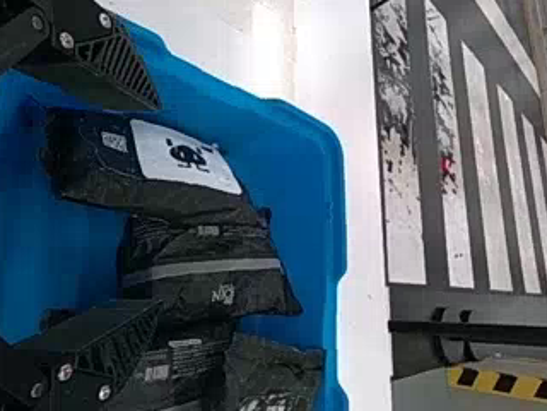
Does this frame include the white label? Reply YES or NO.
YES.

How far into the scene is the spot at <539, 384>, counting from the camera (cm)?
171

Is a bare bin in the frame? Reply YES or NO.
NO.

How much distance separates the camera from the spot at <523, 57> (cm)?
506

